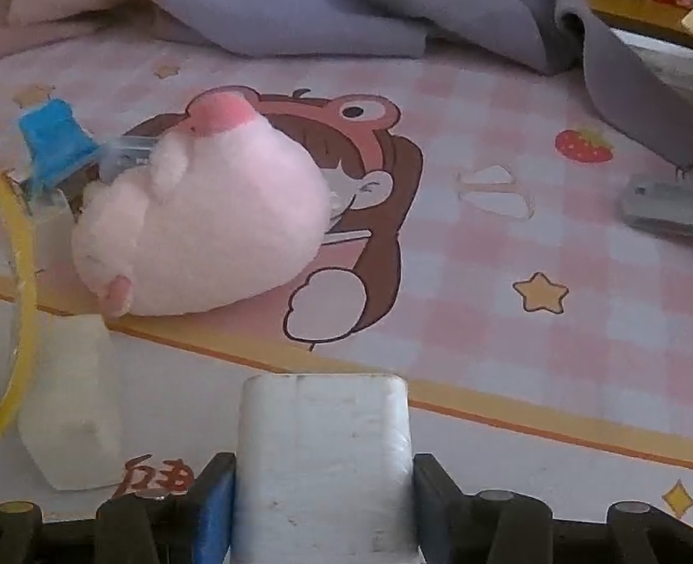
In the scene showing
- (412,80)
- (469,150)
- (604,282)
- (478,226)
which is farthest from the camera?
(412,80)

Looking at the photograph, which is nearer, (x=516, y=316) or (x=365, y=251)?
(x=516, y=316)

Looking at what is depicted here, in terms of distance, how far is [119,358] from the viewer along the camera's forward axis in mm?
248

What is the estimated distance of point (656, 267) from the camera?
28.0 centimetres

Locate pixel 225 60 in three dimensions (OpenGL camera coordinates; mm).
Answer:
(-90, 169, -447)

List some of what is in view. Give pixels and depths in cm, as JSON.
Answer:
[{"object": "mat", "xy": [550, 349], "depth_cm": 24.7}, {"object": "white charger block", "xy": [324, 475], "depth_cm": 12.4}, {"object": "plush toy", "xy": [207, 215], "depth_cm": 22.3}]

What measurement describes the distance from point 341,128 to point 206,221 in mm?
169

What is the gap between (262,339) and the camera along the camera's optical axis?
254 millimetres

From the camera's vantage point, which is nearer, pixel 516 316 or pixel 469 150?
pixel 516 316

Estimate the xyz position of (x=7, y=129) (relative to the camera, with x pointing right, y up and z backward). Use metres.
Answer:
(-0.244, 0.115, -0.397)

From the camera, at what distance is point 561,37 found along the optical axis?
408mm

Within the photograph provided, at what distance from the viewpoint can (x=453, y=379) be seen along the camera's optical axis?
237 mm

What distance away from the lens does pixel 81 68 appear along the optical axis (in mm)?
461

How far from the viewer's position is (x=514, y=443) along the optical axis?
0.217m

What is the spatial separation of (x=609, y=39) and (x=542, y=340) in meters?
0.252

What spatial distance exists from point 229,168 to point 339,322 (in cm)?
8.1

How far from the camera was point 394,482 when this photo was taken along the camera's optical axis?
12.3 centimetres

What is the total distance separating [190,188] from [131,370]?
0.263 feet
